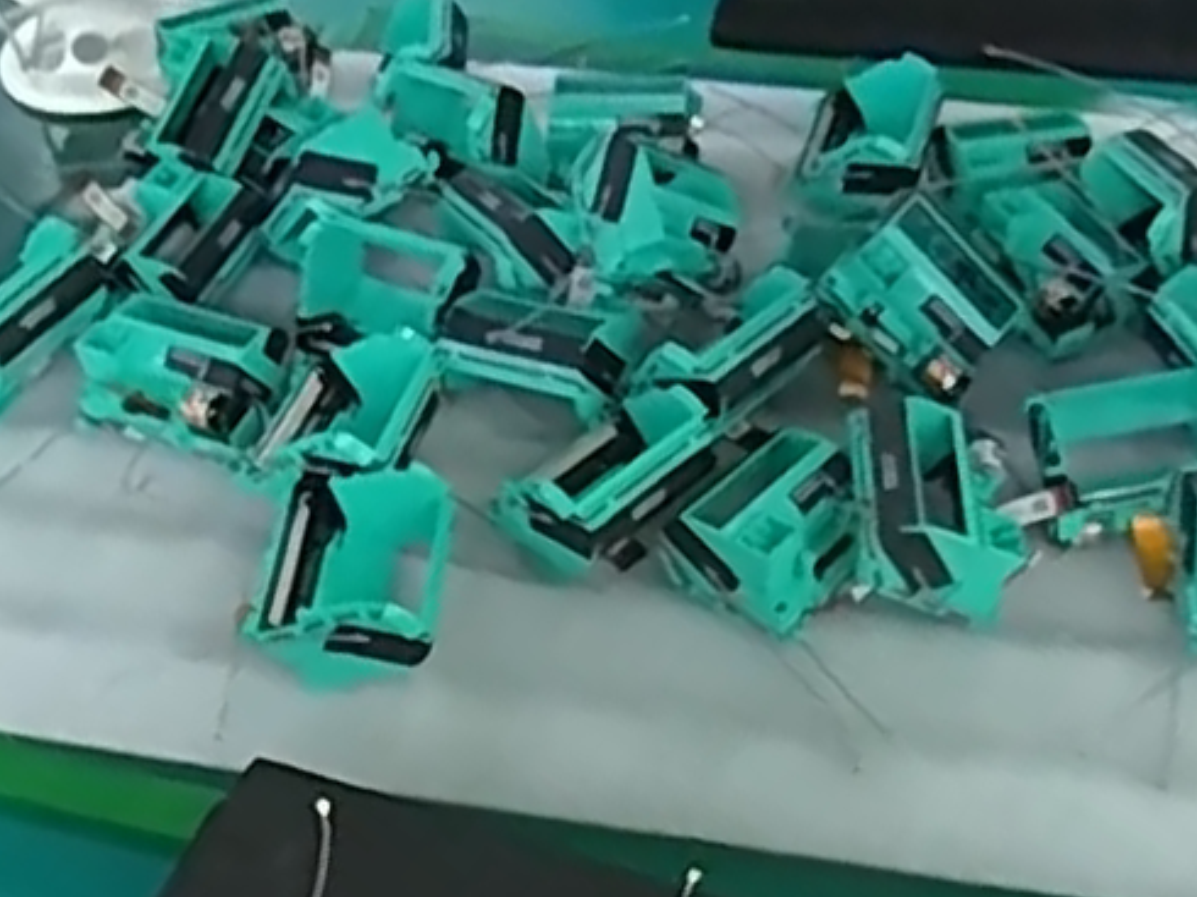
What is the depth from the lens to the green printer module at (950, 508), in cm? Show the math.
Edge pixels: (937, 401), (937, 616)
Physical size parallel to the image plane ≈ 7.4 cm
Size in the image = 616 - 401 = 215 px
Focal length ≈ 1500 px
Distance = focal length × physical size / size in the image = 1500 × 7.4 / 215 = 51.6 cm
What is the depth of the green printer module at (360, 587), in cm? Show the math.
Edge pixels: (352, 473), (350, 684)
Physical size parallel to the image plane ≈ 7.3 cm
Size in the image = √((352 - 350)² + (684 - 473)²) = 211 px
Distance = focal length × physical size / size in the image = 1500 × 7.3 / 211 = 51.9 cm
